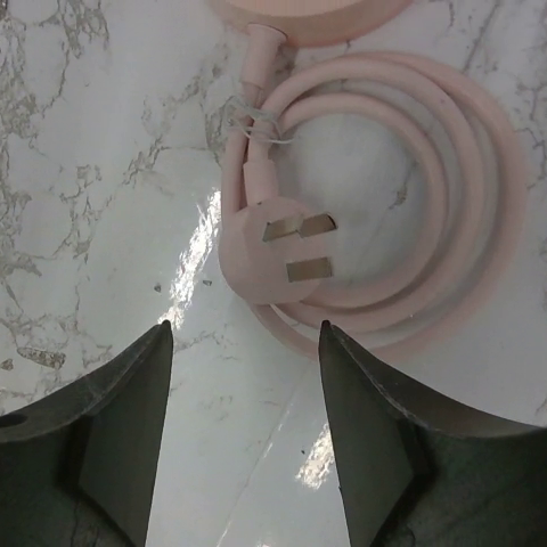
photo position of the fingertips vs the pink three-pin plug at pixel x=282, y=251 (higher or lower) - lower
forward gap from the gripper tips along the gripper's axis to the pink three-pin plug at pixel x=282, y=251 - 23 mm
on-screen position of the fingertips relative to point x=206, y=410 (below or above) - above
